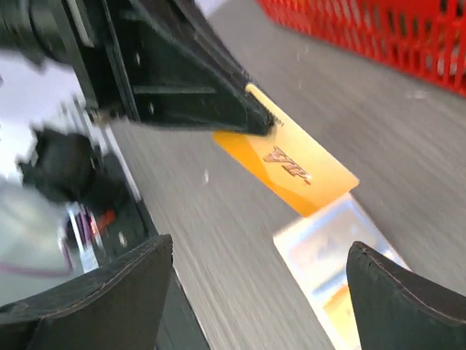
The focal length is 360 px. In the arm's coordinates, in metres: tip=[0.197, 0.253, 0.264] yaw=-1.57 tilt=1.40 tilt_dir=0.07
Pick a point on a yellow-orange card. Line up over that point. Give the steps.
Yellow-orange card: pixel (286, 159)
Going straight down, the gripper lands at: (361, 336)
Gap right in the picture ≈ 0.000 m
Gap up in the picture ≈ 0.072 m
Picture right, in the arm's axes = (cos(yaw), sin(yaw)) = (cos(-1.57), sin(-1.57)) = (0.001, -1.000)
Picture up, in the arm's axes = (-sin(yaw), cos(yaw)) = (1.000, 0.001)
Move = gap right · picture right + gap up · picture up = 0.000 · (0.001, -1.000) + 0.072 · (1.000, 0.001) = (0.072, 0.000) m
Goal = tip + move = (0.197, 0.253) + (0.072, 0.000) = (0.269, 0.253) m
Distance to move = √(0.072² + 0.000²) = 0.072 m
Lined up before moving (within 0.02 m)? 0.072 ≥ 0.02, so no
